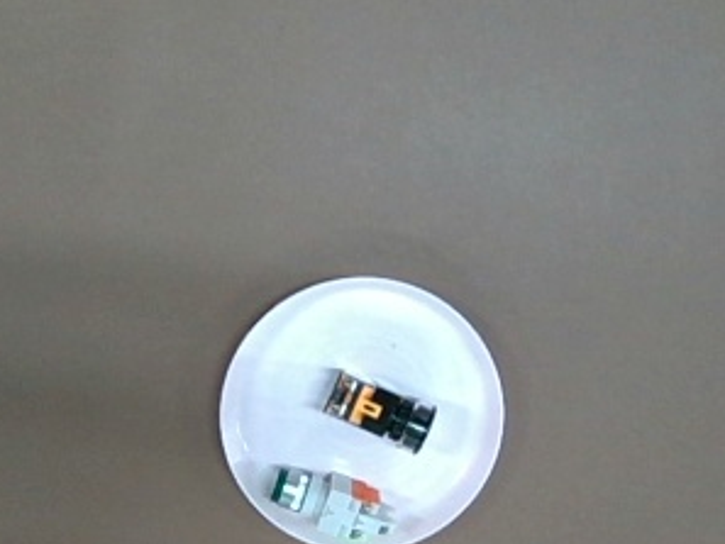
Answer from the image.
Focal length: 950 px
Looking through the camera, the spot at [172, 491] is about 24.7 inches away.
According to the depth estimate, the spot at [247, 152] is 23.9 inches from the camera.
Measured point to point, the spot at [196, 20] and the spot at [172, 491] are 12.1 inches apart.
